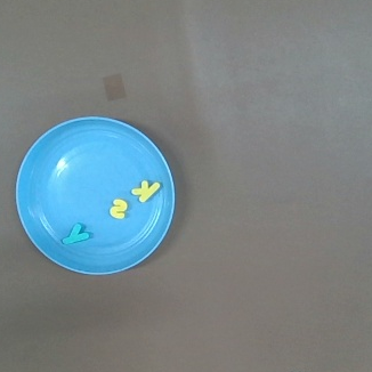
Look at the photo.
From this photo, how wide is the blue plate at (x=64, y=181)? Width-wise, the blue plate at (x=64, y=181) comes in at 0.20 metres.
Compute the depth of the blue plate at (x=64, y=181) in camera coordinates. The distance between the lens and the blue plate at (x=64, y=181) is 0.57 metres.
